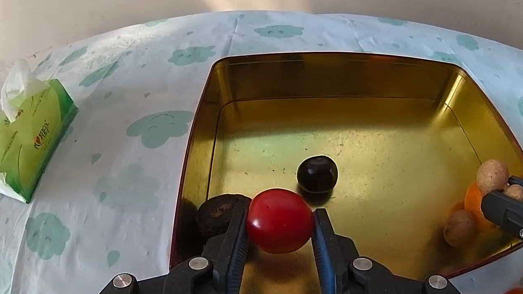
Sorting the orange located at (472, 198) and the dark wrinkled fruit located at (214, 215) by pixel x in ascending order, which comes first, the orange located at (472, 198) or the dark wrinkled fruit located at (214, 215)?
The dark wrinkled fruit
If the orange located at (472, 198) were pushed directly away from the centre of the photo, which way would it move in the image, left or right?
Right
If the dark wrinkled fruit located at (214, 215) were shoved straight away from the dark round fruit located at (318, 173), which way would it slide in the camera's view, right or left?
Left
